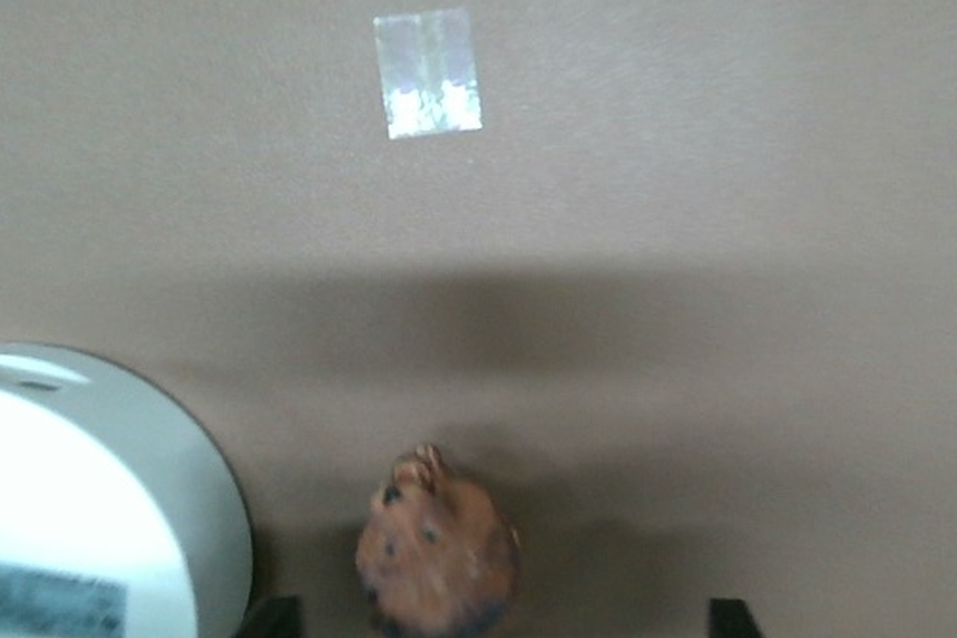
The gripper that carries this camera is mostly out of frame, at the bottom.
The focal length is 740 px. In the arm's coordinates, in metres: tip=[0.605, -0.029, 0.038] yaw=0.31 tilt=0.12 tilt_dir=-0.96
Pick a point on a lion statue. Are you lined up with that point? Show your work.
Lion statue: at (435, 571)
Where the gripper would land: (506, 620)
Error right in the picture: about -0.012 m
Error up in the picture: about 0.026 m
Picture right, in the arm's axes = (cos(yaw), sin(yaw)) = (cos(0.31), sin(0.31)) = (0.952, 0.305)
Picture up, in the arm's axes = (-sin(yaw), cos(yaw)) = (-0.305, 0.952)
Move = error right * picture right + error up * picture up = -0.012 * (0.952, 0.305) + 0.026 * (-0.305, 0.952) = (-0.019, 0.021) m
Goal = tip + move = (0.605, -0.029) + (-0.019, 0.021) = (0.586, -0.008) m
Distance to move = sqrt((-0.019)^2 + 0.021^2) = 0.028 m
Lined up (within 0.02 m)? 0.028 >= 0.02, so no
